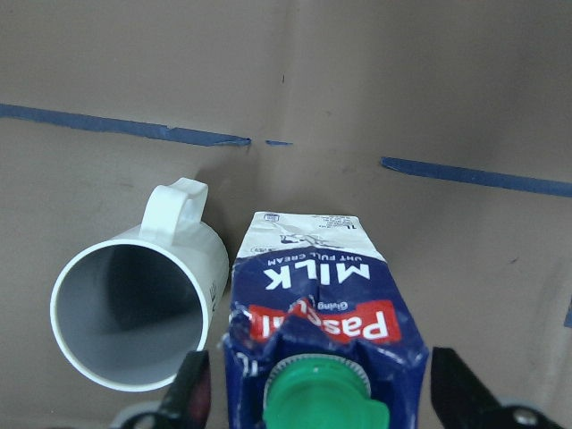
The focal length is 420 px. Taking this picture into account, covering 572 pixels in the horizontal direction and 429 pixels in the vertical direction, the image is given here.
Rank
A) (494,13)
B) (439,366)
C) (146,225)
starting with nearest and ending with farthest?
(439,366)
(146,225)
(494,13)

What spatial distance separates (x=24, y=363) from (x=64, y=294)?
0.558 feet

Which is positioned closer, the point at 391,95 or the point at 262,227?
the point at 262,227

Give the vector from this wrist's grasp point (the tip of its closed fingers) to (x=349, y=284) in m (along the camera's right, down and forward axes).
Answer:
(0.014, -0.029, 0.010)

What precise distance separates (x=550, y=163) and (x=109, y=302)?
1.045 feet

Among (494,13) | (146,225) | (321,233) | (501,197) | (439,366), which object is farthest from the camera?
(501,197)

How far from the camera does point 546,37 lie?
285 millimetres

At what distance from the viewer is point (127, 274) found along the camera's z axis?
0.284 m

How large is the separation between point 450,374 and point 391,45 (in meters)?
0.230

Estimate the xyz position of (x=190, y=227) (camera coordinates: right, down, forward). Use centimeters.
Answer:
(-5.9, 0.8, 25.2)

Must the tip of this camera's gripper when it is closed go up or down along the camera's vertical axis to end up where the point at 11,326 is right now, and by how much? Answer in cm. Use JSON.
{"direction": "down", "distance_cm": 3.1}

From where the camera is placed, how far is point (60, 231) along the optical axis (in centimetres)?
31.1

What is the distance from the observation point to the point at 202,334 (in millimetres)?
213

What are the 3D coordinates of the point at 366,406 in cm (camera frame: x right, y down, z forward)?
(2.4, 5.8, 12.5)

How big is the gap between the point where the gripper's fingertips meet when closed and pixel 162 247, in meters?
0.097

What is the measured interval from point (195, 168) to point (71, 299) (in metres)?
0.122

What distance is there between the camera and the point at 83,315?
0.232 m

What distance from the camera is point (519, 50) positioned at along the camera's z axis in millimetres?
287

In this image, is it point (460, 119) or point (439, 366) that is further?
point (460, 119)

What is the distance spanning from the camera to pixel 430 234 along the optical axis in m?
0.312

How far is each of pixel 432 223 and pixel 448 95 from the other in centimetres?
9.3

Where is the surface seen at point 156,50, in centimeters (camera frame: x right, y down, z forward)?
(-9.1, -11.4, 28.7)

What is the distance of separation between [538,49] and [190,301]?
0.999ft

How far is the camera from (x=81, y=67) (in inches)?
11.40

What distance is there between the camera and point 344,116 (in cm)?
29.6

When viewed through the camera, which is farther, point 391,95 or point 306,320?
point 391,95

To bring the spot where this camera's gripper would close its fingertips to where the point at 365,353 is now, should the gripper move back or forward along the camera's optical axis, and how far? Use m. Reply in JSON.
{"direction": "back", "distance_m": 0.022}
